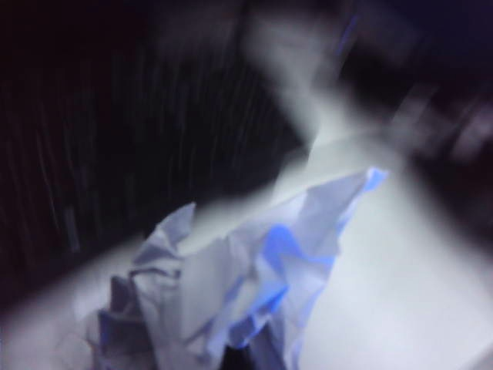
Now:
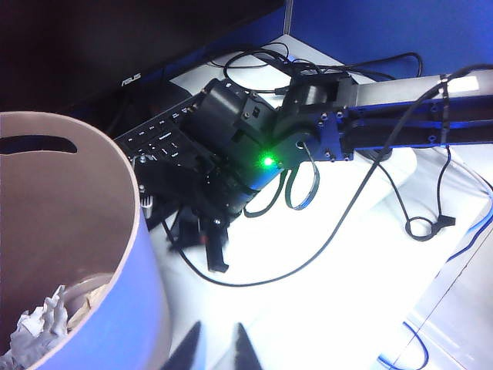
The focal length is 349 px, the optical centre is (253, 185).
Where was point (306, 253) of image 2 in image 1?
out of view
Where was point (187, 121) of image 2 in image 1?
moved
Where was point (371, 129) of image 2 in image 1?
moved
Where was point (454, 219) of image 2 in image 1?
out of view
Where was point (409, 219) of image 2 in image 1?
out of view
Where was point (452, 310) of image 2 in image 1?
out of view
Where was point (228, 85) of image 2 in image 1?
moved
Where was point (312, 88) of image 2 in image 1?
moved
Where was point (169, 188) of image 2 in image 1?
moved
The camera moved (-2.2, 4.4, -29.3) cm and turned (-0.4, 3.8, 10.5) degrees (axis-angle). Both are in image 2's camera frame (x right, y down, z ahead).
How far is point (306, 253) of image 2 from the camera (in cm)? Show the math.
Match in image 1: out of view, so can't triangulate
Depth by eye ≈ 48.7 cm
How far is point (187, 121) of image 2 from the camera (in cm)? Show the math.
Match in image 1: it moved, so can't triangulate
Depth by eye ≈ 32.9 cm
